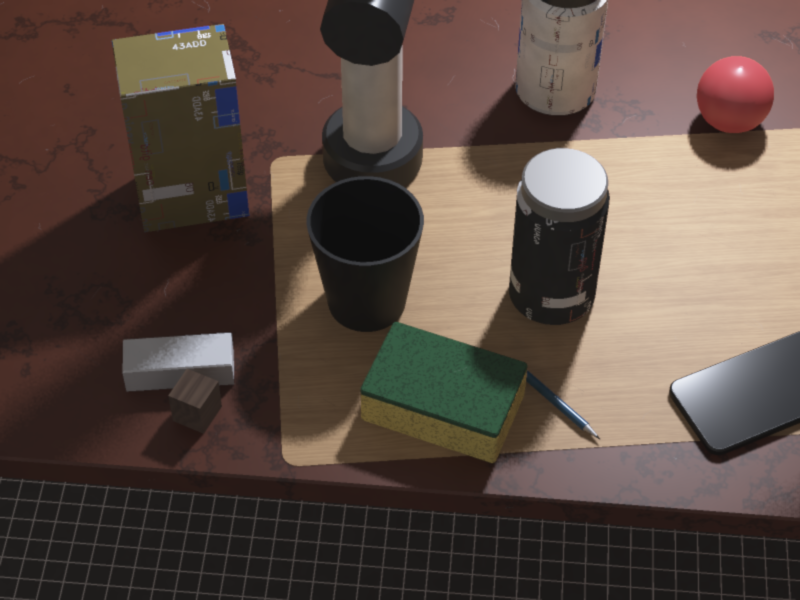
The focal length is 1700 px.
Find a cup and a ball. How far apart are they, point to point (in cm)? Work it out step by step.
Cup: pixel (365, 235), depth ≈ 137.8 cm
Ball: pixel (735, 94), depth ≈ 145.8 cm
Difference across the image ≈ 33.9 cm
Depth difference = 145.8 - 137.8 = 8.0 cm
Straight-line distance = √(difference across the image² + depth difference²) = √(33.9² + 8.0²) = 34.8 cm
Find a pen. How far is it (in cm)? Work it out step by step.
Position in the image: (559, 404)
Opposite edges: (526, 375), (599, 438)
Span in pixels = √((599 - 526)² + (438 - 375)²) = 96 px
True span ≈ 7.8 cm
Distance = focal length × true span / span in pixels = 1700 × 7.8 / 96 = 138.1 cm
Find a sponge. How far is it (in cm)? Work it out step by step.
Position in the image: (443, 391)
Opposite edges: (371, 367), (515, 414)
Span in pixels = √((515 - 371)² + (414 - 367)²) = 151 px
True span ≈ 11.5 cm
Distance = focal length × true span / span in pixels = 1700 × 11.5 / 151 = 129.5 cm
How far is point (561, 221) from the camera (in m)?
1.27
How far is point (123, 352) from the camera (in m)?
1.32
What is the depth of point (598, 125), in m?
1.51
